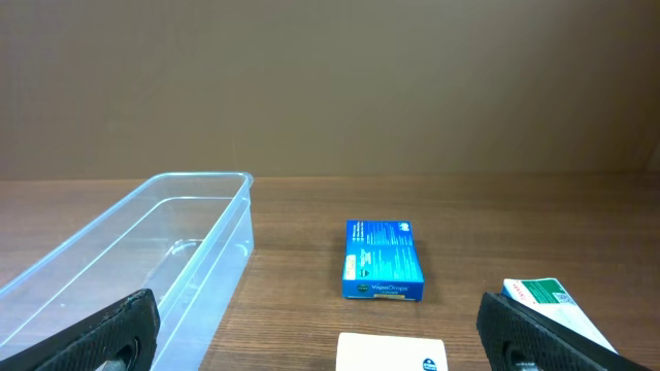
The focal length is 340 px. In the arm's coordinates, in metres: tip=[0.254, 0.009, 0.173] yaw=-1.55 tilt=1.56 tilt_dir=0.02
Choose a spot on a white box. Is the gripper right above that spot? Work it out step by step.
White box: at (392, 353)
Spot straight below the gripper: below the picture
Error right in the picture ≈ 0.042 m
Error up in the picture ≈ 0.096 m
Picture right, in the arm's axes = (cos(yaw), sin(yaw)) = (cos(-1.55), sin(-1.55)) = (0.021, -1.000)
Picture up, in the arm's axes = (-sin(yaw), cos(yaw)) = (1.000, 0.021)
Move = error right × picture right + error up × picture up = 0.042 × (0.021, -1.000) + 0.096 × (1.000, 0.021) = (0.097, -0.040) m
New position = tip + move = (0.254, 0.009) + (0.097, -0.040) = (0.351, -0.031) m
Distance to move = √(0.097² + (-0.040)²) = 0.105 m
Lined up (within 0.02 m)? 0.105 ≥ 0.02, so no
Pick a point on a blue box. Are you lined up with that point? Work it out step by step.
Blue box: at (384, 261)
Spot straight below the gripper: below the picture
Error right in the picture ≈ 0.055 m
Error up in the picture ≈ 0.220 m
Picture right, in the arm's axes = (cos(yaw), sin(yaw)) = (cos(-1.55), sin(-1.55)) = (0.021, -1.000)
Picture up, in the arm's axes = (-sin(yaw), cos(yaw)) = (1.000, 0.021)
Move = error right × picture right + error up × picture up = 0.055 × (0.021, -1.000) + 0.220 × (1.000, 0.021) = (0.221, -0.050) m
New position = tip + move = (0.254, 0.009) + (0.221, -0.050) = (0.475, -0.041) m
Distance to move = √(0.221² + (-0.050)²) = 0.227 m
Lined up (within 0.02 m)? 0.227 ≥ 0.02, so no
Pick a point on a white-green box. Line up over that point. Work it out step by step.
White-green box: at (553, 305)
Spot straight below the gripper: below the picture
Error right in the picture ≈ 0.199 m
Error up in the picture ≈ 0.155 m
Picture right, in the arm's axes = (cos(yaw), sin(yaw)) = (cos(-1.55), sin(-1.55)) = (0.021, -1.000)
Picture up, in the arm's axes = (-sin(yaw), cos(yaw)) = (1.000, 0.021)
Move = error right × picture right + error up × picture up = 0.199 × (0.021, -1.000) + 0.155 × (1.000, 0.021) = (0.159, -0.196) m
New position = tip + move = (0.254, 0.009) + (0.159, -0.196) = (0.413, -0.187) m
Distance to move = √(0.159² + (-0.196)²) = 0.252 m
Already lined up (within 0.02 m)? 0.252 ≥ 0.02, so no
